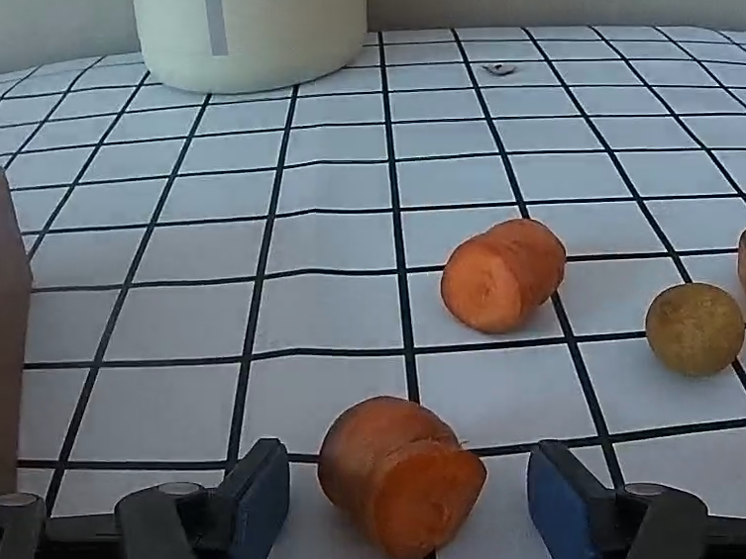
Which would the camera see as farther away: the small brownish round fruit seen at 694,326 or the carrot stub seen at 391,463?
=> The small brownish round fruit
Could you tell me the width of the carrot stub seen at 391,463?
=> 3.4 cm
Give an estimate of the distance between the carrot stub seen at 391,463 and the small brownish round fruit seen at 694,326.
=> 9.4 cm
